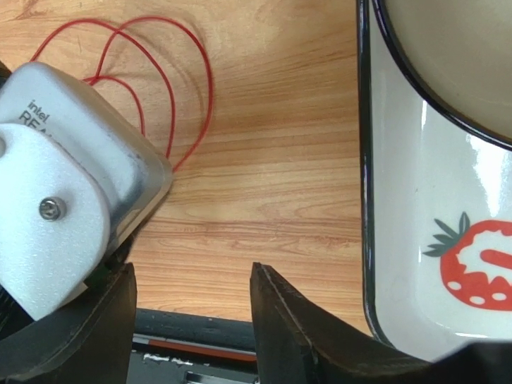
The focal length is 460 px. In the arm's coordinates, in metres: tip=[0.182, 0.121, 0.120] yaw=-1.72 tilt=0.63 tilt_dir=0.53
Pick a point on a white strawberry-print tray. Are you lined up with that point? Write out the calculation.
White strawberry-print tray: at (511, 177)
Spot straight below the gripper: (280, 176)
Gap right in the image ≈ 0.101 m
Gap up in the image ≈ 0.014 m
Image right, in the arm's axes = (cos(yaw), sin(yaw)) = (cos(-1.72), sin(-1.72)) = (-0.149, -0.989)
Image up, in the arm's axes = (-sin(yaw), cos(yaw)) = (0.989, -0.149)
Move = gap right × image right + gap up × image up = 0.101 × (-0.149, -0.989) + 0.014 × (0.989, -0.149) = (-0.001, -0.102) m
Goal = tip + move = (0.182, 0.121) + (-0.001, -0.102) = (0.181, 0.019) m
Length of the move = √((-0.001)² + (-0.102)²) = 0.102 m
Lined up (within 0.02 m)? 0.102 ≥ 0.02, so no
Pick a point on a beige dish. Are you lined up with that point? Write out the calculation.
Beige dish: at (511, 51)
Spot straight below the gripper: (280, 176)
Gap right in the image ≈ 0.087 m
Gap up in the image ≈ 0.065 m
Image right, in the arm's axes = (cos(yaw), sin(yaw)) = (cos(-1.72), sin(-1.72)) = (-0.149, -0.989)
Image up, in the arm's axes = (-sin(yaw), cos(yaw)) = (0.989, -0.149)
Move = gap right × image right + gap up × image up = 0.087 × (-0.149, -0.989) + 0.065 × (0.989, -0.149) = (0.051, -0.096) m
Goal = tip + move = (0.182, 0.121) + (0.051, -0.096) = (0.233, 0.025) m
Length of the move = √(0.051² + (-0.096)²) = 0.109 m
Lined up (within 0.02 m)? 0.109 ≥ 0.02, so no
